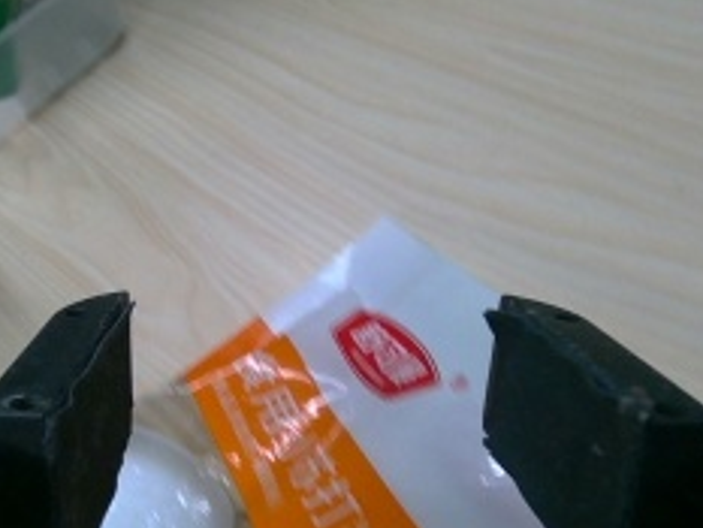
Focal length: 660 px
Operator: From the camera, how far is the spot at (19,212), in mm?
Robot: The camera is 310 mm from the spot at (19,212).
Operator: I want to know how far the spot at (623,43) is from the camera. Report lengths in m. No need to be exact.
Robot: Approximately 0.30 m.
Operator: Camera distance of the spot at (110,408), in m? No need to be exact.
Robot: It's roughly 0.08 m from the lens.
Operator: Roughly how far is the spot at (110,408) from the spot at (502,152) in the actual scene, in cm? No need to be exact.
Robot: Roughly 22 cm.
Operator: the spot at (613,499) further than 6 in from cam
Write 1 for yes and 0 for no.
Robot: 0
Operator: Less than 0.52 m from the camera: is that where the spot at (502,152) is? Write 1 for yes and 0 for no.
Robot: 1
